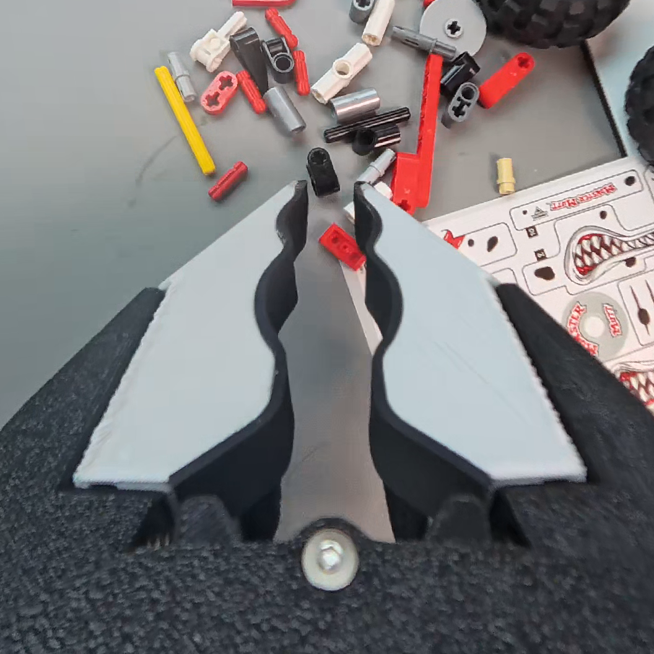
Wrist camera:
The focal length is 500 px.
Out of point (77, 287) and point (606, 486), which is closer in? Of point (606, 486) and point (77, 287), the one nearer the lens is point (606, 486).
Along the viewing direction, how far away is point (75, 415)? The depth of point (75, 415) is 7.5 centimetres.
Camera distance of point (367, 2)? The camera is separated from point (367, 2) by 15.7 centimetres.
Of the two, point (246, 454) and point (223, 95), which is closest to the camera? Of point (246, 454) and point (223, 95), the shallower in depth is point (246, 454).
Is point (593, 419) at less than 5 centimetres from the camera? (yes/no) no
